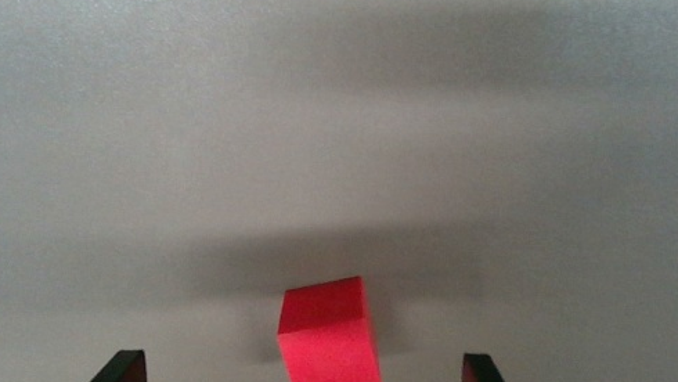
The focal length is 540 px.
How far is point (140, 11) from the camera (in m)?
0.20
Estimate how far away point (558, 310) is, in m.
0.23
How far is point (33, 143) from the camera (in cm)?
21.3
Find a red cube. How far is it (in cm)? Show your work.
Location: (324, 334)
Endpoints: (281, 351), (372, 333)
Apparent span = √((372 - 281)² + (351 - 333)²) = 93 px
Actual span ≈ 3.3 cm
Depth = focal length × actual span / apparent span = 540 × 3.3 / 93 = 19.2 cm
